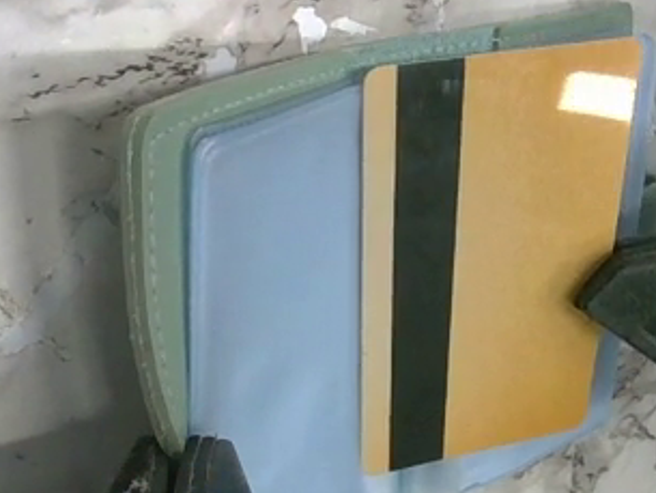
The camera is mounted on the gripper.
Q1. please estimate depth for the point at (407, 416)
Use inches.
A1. 7.3 in

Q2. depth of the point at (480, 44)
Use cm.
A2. 18.4 cm

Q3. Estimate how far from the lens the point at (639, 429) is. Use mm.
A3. 306 mm

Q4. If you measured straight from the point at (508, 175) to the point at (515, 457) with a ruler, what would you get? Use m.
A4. 0.067 m

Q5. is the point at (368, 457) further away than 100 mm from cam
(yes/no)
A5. Yes

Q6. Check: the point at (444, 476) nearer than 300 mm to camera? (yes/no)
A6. Yes

